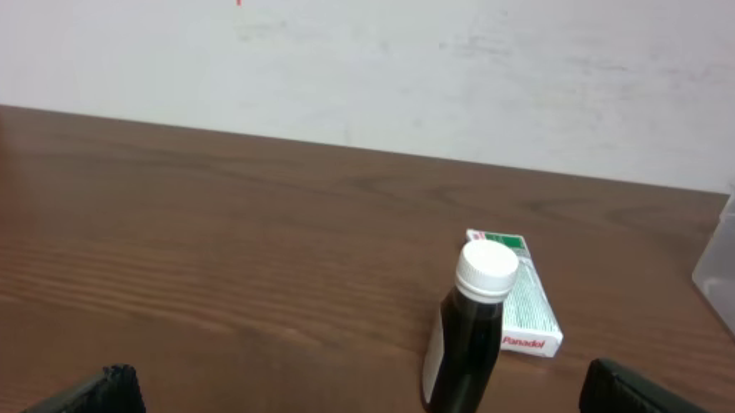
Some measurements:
The point at (441, 262) has a depth from the camera of 42.3 cm.
The point at (43, 382) is at a depth of 27.0 cm.
The point at (608, 147) has a depth from the camera of 59.8 cm.
